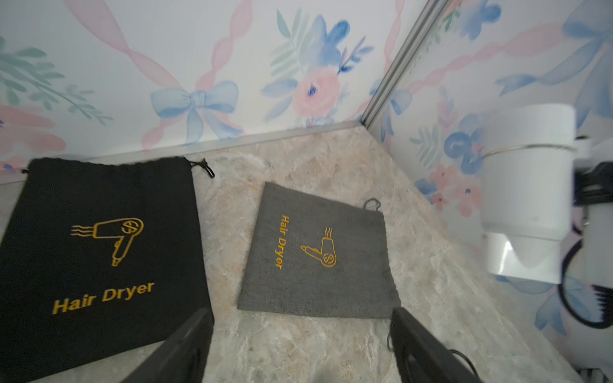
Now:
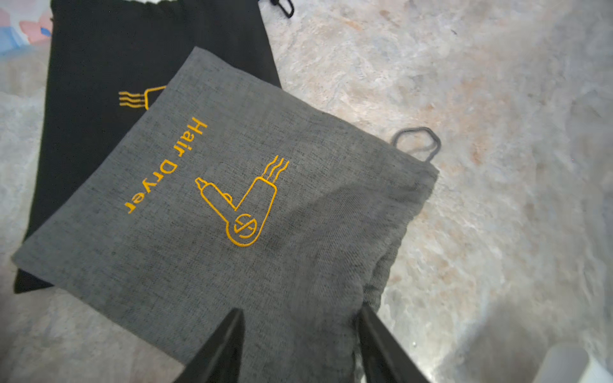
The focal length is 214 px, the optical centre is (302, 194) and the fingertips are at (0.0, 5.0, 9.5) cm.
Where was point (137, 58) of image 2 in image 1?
[93, 201]
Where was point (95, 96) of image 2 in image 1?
[51, 229]
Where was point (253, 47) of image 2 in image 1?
[184, 200]
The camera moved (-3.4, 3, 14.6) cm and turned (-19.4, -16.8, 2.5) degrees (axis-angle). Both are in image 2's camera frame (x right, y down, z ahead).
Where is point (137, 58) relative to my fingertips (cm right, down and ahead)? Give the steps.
Match in image 1: (93, 201)
Lens distortion: small, but non-square pixels can throw off triangulation
Depth ≈ 20.5 cm
Right of the camera ≈ -15.8 cm
Down from the camera ≈ -12.2 cm
From the fingertips = (right, down, depth) - fingertips = (-15.8, -12.2, 20.5) - (0.0, 5.0, 9.5) = (-15.8, -17.2, 11.0) cm
If I closed now, would that point be between the fingertips? no
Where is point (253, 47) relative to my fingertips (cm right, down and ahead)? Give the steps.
Match in image 1: (184, 200)
Lens distortion: small, but non-square pixels can throw off triangulation
Depth ≈ 20.5 cm
Right of the camera ≈ -4.7 cm
Down from the camera ≈ -13.3 cm
From the fingertips = (right, down, depth) - fingertips = (-4.7, -13.3, 20.5) - (0.0, 5.0, 9.5) = (-4.7, -18.3, 11.0) cm
If I closed now, would that point be between the fingertips? no
